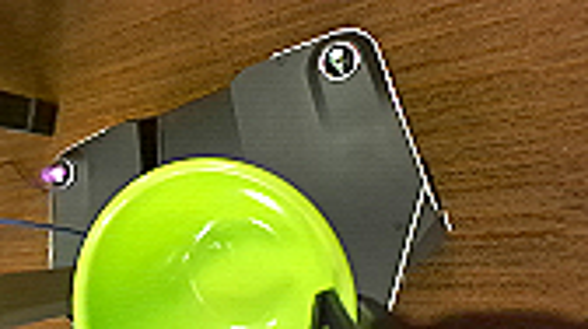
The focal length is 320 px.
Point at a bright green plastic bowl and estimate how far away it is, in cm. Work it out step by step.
Pixel: (211, 253)
Edge pixels: (85, 243), (337, 243)
Size in pixels = 337 - 85 = 252 px
True size ≈ 11.6 cm
Depth = focal length · true size / size in pixels = 320 · 11.6 / 252 = 14.7 cm
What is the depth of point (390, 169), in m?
0.39
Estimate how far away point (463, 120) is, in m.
0.59
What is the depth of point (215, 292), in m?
0.16
